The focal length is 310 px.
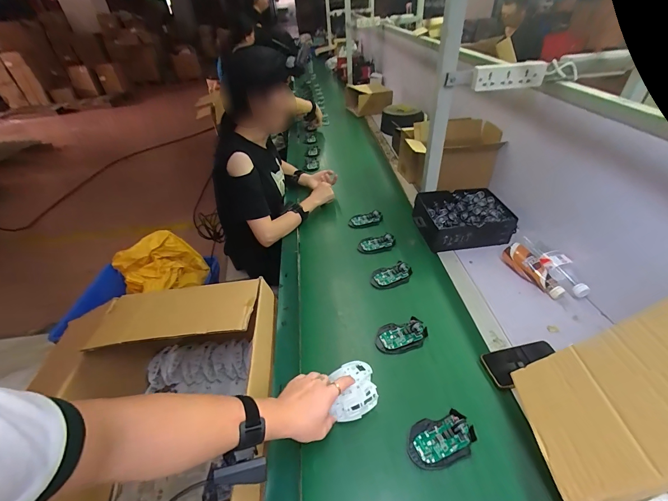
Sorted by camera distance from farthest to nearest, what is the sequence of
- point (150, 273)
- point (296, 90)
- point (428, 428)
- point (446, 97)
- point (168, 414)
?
1. point (296, 90)
2. point (150, 273)
3. point (446, 97)
4. point (428, 428)
5. point (168, 414)

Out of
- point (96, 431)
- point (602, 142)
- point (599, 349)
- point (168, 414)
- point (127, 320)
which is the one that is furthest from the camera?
point (602, 142)

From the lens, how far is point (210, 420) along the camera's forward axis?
14.89 inches

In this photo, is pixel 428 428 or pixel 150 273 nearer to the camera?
pixel 428 428

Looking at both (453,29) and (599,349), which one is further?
(453,29)

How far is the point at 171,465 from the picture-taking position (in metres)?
0.346

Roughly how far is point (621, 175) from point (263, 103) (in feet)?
4.039

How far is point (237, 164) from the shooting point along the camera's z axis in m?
0.866

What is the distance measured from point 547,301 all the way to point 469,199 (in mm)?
357

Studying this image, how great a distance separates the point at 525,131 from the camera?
0.970 m

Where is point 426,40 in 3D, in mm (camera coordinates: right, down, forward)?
(446, -1013, 1515)

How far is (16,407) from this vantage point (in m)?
0.236

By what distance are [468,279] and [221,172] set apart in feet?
2.735

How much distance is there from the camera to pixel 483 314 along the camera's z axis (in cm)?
73.3

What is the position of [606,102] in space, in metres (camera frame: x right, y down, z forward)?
(0.705, -0.384, 0.816)

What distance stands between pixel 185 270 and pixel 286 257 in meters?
0.817

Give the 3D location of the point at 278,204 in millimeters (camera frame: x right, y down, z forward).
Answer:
(-203, -170, 1160)

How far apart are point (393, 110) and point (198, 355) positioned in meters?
1.405

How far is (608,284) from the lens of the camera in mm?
1084

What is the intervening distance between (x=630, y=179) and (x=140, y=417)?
1.337 m

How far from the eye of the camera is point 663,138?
86.4cm

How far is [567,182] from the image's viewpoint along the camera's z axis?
104.3 cm

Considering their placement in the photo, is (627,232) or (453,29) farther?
(627,232)
